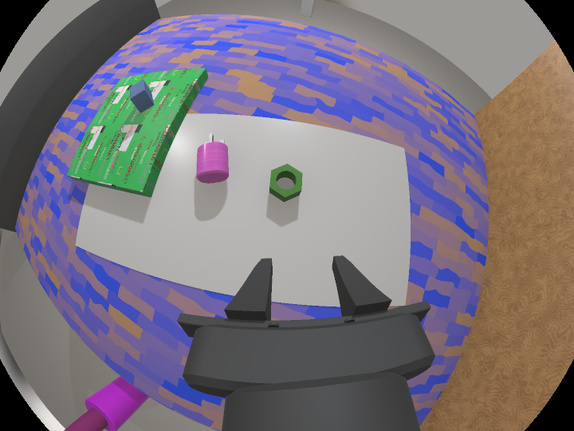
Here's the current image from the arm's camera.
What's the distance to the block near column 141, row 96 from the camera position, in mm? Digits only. 214
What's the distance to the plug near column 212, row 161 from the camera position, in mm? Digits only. 221
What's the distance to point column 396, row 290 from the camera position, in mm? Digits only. 238
